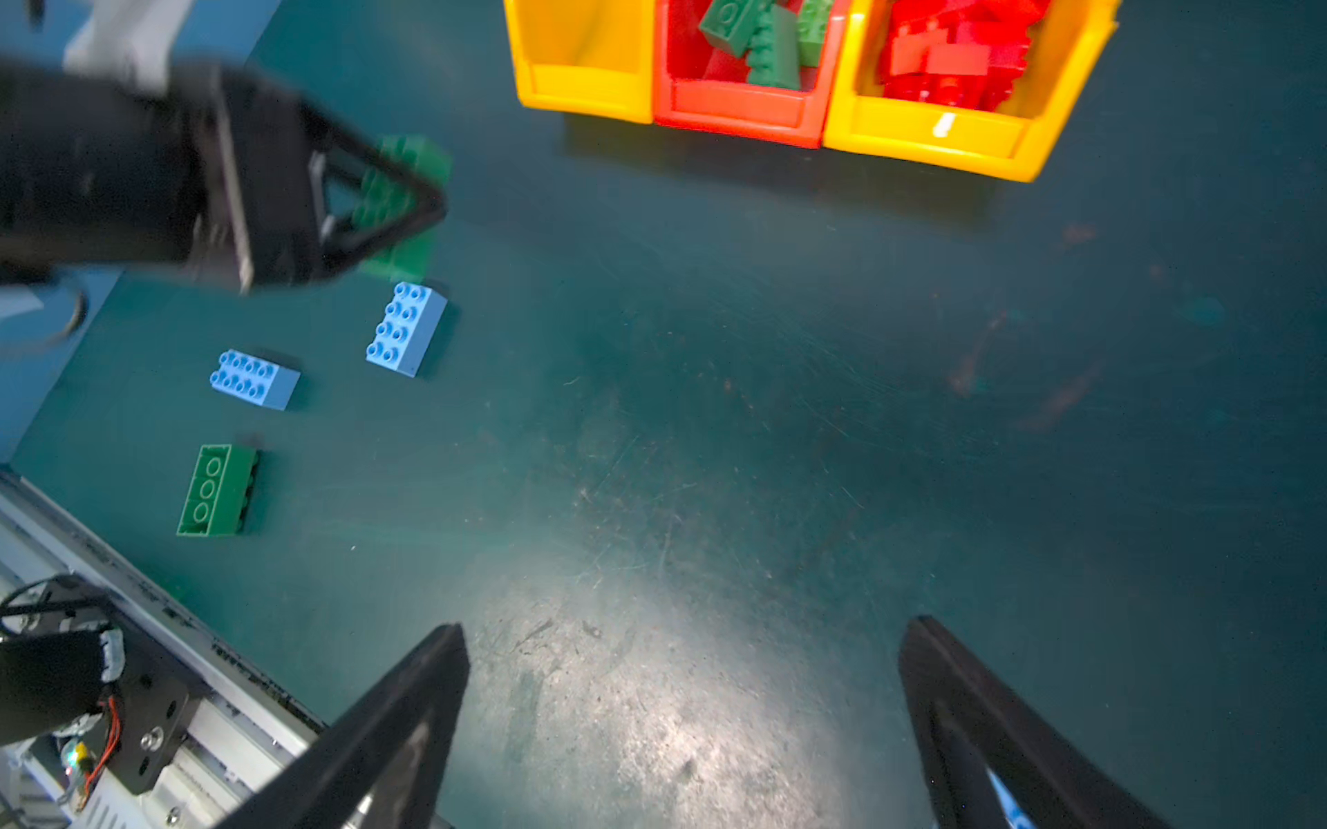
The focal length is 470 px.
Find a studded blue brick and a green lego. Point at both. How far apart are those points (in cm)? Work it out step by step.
Studded blue brick: pixel (408, 326), depth ≈ 35.3 cm
Green lego: pixel (223, 473), depth ≈ 35.7 cm
Gap across the image ≈ 17.9 cm
Depth gap = 35.7 − 35.3 = 0.4 cm
Distance = √(gap across the image² + depth gap²) = √(17.9² + 0.4²) = 17.9 cm
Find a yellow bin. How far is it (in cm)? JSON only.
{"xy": [582, 44], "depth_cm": 40.6}
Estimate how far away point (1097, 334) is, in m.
0.260
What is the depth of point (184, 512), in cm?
35.7
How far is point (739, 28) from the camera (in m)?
0.324
